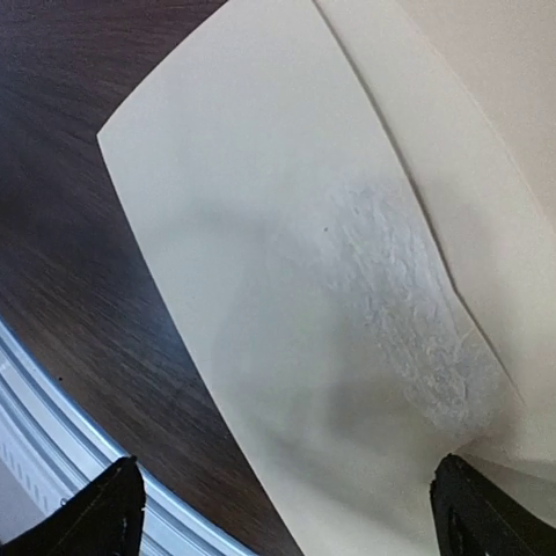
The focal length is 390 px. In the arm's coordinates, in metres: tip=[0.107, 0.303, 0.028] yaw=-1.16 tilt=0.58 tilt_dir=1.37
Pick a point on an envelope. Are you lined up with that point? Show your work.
Envelope: at (289, 232)
Going straight down, the gripper lands at: (318, 453)
Gap right in the picture ≈ -0.008 m
Gap up in the picture ≈ 0.065 m
Picture right, in the arm's axes = (cos(yaw), sin(yaw)) = (cos(-1.16), sin(-1.16)) = (0.399, -0.917)
Picture up, in the arm's axes = (-sin(yaw), cos(yaw)) = (0.917, 0.399)
Move = gap right × picture right + gap up × picture up = -0.008 × (0.399, -0.917) + 0.065 × (0.917, 0.399) = (0.056, 0.033) m
Goal = tip + move = (0.107, 0.303) + (0.056, 0.033) = (0.163, 0.336) m
Distance to move = √(0.056² + 0.033²) = 0.065 m
Lined up (within 0.02 m)? 0.065 ≥ 0.02, so no
